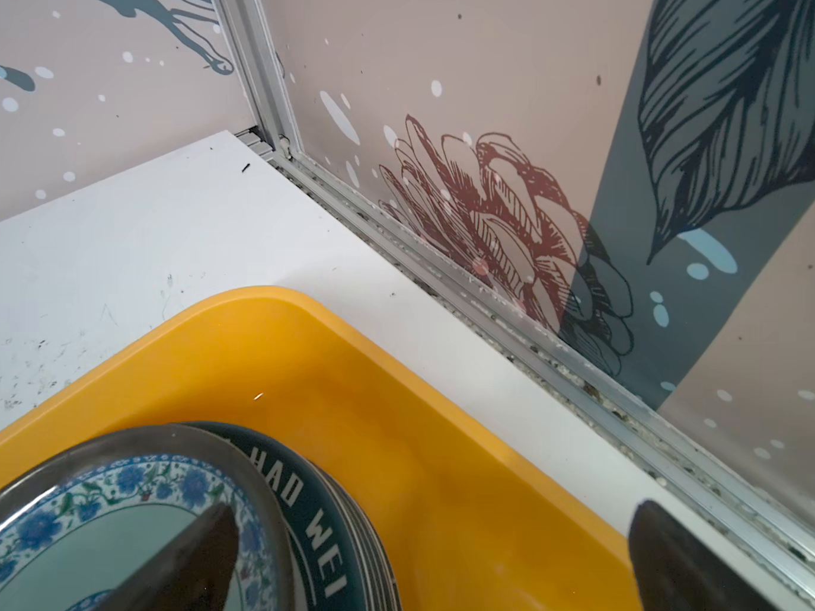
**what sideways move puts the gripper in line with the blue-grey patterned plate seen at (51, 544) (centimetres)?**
14.9 to the left

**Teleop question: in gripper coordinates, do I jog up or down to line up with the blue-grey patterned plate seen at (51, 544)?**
down

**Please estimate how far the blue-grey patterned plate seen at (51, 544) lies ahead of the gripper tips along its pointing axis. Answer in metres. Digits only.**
0.038

